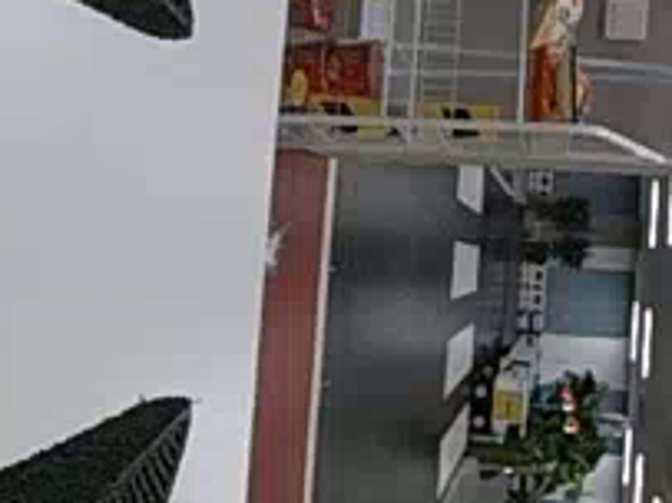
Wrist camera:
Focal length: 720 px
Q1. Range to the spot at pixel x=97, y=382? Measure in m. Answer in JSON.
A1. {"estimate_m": 0.376}

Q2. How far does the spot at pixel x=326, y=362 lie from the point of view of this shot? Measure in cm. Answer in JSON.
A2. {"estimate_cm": 339.2}

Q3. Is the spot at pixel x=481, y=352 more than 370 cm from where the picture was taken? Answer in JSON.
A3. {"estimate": true}

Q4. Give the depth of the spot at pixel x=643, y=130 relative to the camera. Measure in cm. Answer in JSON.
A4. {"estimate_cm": 197.0}

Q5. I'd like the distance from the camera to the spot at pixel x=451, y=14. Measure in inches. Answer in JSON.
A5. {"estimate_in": 85.3}

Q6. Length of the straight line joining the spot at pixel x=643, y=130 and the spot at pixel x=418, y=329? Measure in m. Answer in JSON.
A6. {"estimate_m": 3.435}

